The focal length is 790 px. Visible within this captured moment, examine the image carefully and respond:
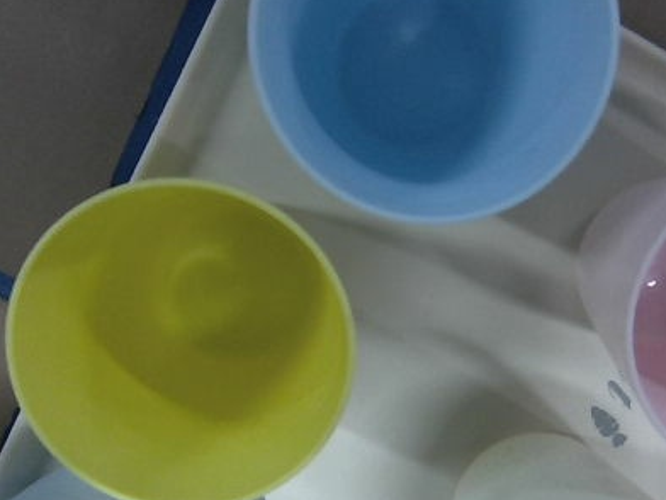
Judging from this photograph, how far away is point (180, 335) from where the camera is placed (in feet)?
0.78

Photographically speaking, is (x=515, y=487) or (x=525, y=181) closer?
(x=525, y=181)

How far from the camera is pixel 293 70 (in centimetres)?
17.8

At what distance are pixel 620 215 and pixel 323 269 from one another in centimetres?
9.5

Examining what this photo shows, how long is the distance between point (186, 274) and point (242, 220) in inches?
0.97

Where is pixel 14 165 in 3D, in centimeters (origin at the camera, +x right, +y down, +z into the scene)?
(-9.7, -2.6, 24.9)

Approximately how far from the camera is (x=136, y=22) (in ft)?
0.79

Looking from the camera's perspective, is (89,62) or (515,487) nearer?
(515,487)

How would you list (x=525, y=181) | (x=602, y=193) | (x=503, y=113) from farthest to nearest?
(x=602, y=193), (x=503, y=113), (x=525, y=181)

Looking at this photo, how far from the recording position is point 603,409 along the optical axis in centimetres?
24.8

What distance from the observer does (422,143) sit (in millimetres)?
231

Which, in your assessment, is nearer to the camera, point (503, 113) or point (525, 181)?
point (525, 181)

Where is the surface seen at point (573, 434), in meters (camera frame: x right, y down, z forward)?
(0.079, 0.060, 0.250)

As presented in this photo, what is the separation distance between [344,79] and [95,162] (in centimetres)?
8.1

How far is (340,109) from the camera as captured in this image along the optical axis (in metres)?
0.23

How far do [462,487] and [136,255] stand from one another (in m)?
0.12

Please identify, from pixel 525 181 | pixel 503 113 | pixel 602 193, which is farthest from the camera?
pixel 602 193

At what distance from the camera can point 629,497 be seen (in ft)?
0.66

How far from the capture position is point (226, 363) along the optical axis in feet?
0.77

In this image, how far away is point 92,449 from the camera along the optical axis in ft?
0.60

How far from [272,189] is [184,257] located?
34 millimetres

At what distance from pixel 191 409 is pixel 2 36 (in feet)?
0.41

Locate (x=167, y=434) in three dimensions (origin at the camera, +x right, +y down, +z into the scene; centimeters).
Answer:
(-4.2, 4.7, 20.2)
